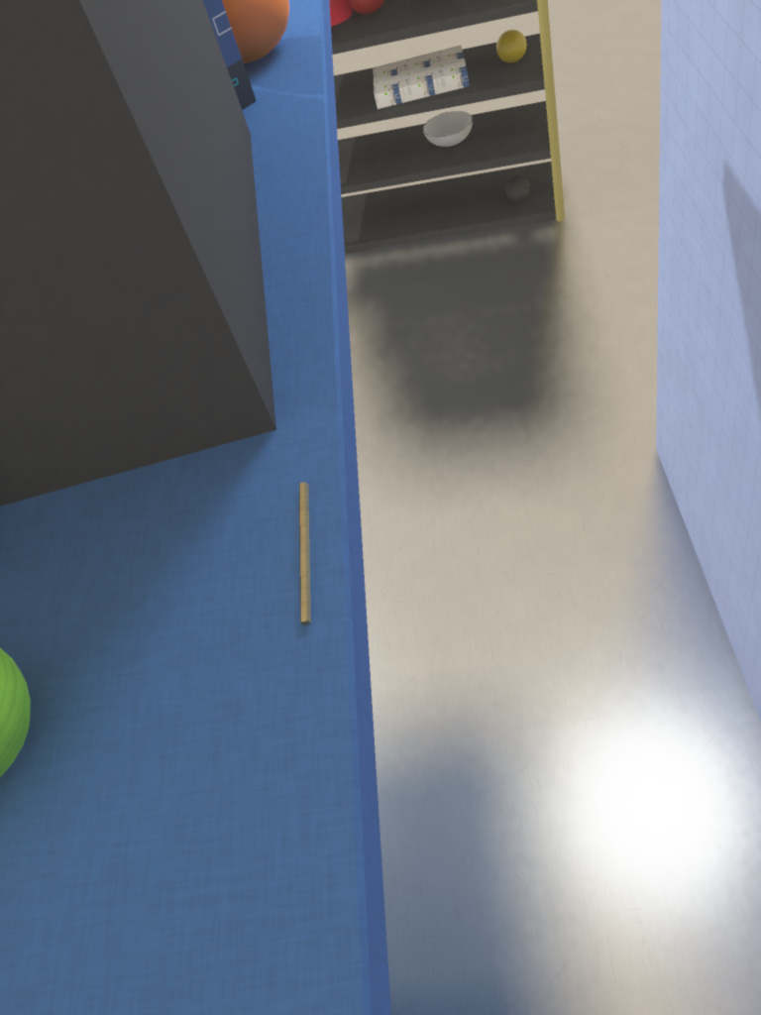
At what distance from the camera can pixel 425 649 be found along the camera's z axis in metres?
1.35

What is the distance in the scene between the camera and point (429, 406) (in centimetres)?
170.4

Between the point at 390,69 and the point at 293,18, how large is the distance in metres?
1.32

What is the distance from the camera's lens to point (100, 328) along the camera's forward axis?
33.7 cm

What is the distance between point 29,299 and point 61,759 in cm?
16.9

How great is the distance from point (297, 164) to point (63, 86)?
0.954 feet

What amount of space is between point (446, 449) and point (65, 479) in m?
1.26

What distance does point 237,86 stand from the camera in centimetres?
60.4

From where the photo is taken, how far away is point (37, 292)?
32.2 centimetres

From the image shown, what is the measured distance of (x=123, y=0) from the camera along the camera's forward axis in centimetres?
31.1

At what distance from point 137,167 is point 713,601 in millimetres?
1186

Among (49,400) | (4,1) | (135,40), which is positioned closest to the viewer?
(4,1)

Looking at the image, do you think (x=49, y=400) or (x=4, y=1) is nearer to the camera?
(x=4, y=1)

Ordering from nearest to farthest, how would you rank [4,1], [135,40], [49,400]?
[4,1]
[135,40]
[49,400]

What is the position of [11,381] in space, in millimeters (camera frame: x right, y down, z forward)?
(-150, -51, 349)

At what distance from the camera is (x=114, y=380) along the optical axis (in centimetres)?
35.6

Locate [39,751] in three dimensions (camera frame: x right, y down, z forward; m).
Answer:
(-0.122, 0.088, 0.309)

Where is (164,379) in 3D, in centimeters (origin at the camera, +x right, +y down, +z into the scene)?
(-9.0, -5.4, 35.9)

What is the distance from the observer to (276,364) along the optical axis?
41.9 cm

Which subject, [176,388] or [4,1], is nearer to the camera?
[4,1]

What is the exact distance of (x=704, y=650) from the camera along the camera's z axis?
1246 mm

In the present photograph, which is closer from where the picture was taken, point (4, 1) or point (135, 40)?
point (4, 1)

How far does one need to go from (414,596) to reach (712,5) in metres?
0.91
